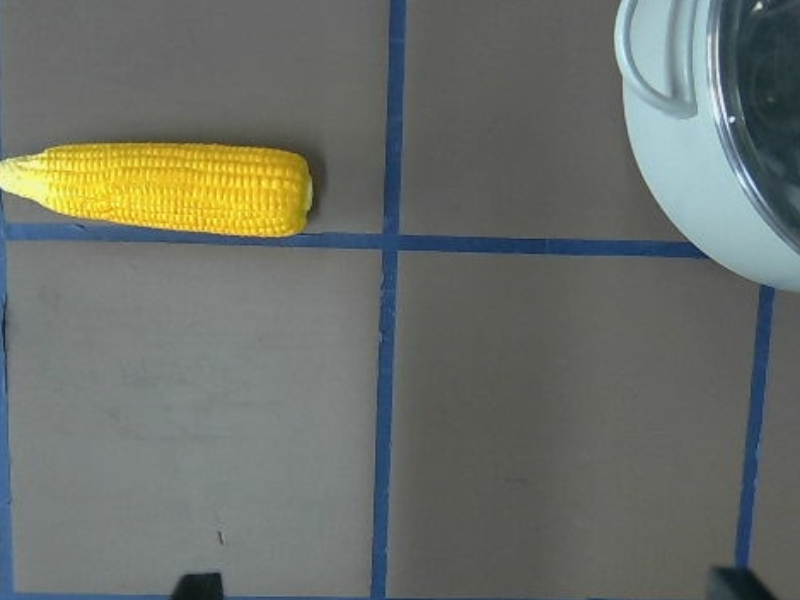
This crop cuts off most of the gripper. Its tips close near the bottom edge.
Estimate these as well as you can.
Teleop question: on the wrist feed, do I drive up or down to aim at the corn?
up
Exercise: find the lateral displacement from the fingertips to the corn. [cm] Use signs: + is right.
-13.4
Compute the displacement from the fingertips to the pot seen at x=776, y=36 in the end-effector frame. [cm] Positive means right and up and forward.
(20.1, 17.8, 30.2)
How far is the corn in front of your fingers, counting only the direction they point in cm?
28.8
